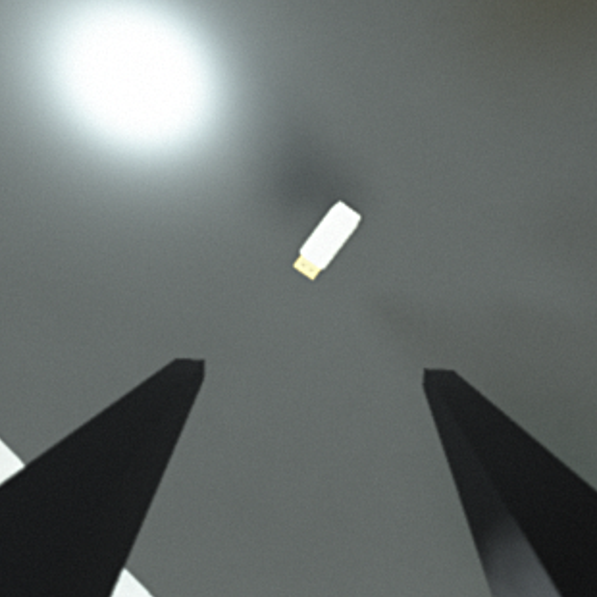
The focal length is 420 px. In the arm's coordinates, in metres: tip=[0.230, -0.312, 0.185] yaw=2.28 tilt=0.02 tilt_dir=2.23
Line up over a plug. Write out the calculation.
Plug: pixel (326, 239)
Going straight down, the gripper lands at: (313, 251)
Offset right in the picture ≈ 0.008 m
Offset up in the picture ≈ 0.008 m
Picture right, in the arm's axes = (cos(yaw), sin(yaw)) = (cos(2.28), sin(2.28)) = (-0.651, 0.759)
Picture up, in the arm's axes = (-sin(yaw), cos(yaw)) = (-0.759, -0.651)
Move = offset right * picture right + offset up * picture up = 0.008 * (-0.651, 0.759) + 0.008 * (-0.759, -0.651) = (-0.011, 0.001) m
New position = tip + move = (0.230, -0.312) + (-0.011, 0.001) = (0.219, -0.311) m
Distance to move = sqrt((-0.011)^2 + 0.001^2) = 0.011 m
Lined up before moving (within 0.02 m)? 0.011 < 0.02, so yes
